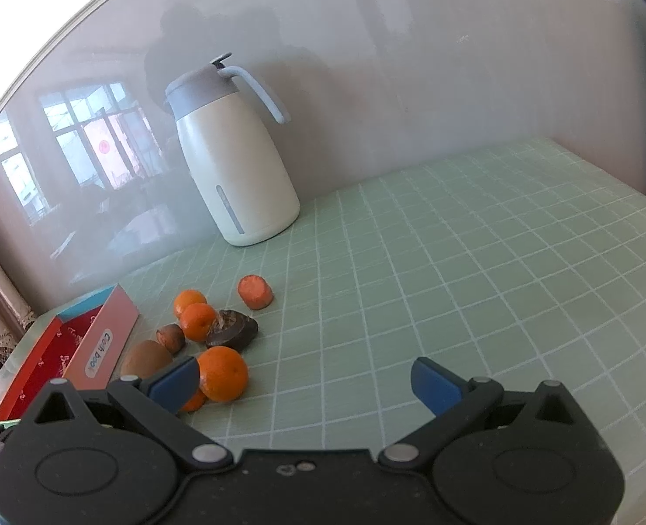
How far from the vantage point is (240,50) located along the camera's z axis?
0.417 meters

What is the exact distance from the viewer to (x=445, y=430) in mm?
62

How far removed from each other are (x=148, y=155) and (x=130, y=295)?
9.72 inches

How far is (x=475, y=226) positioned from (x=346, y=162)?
267 millimetres

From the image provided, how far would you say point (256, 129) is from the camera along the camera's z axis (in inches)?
15.68

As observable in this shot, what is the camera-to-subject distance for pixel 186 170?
51.3cm

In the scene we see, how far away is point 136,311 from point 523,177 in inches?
21.80

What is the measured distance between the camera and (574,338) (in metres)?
0.160

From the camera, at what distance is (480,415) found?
0.068 metres

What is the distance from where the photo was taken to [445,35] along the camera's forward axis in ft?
1.307

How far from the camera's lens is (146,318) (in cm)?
39.1

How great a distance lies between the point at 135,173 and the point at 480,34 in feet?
2.127

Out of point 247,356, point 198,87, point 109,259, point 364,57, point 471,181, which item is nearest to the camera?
point 247,356

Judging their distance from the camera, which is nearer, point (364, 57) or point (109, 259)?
point (364, 57)

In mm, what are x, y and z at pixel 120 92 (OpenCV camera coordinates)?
(-347, -306, 432)

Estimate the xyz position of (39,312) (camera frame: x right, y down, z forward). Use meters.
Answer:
(-0.822, 0.131, 0.671)

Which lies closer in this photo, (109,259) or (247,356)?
(247,356)
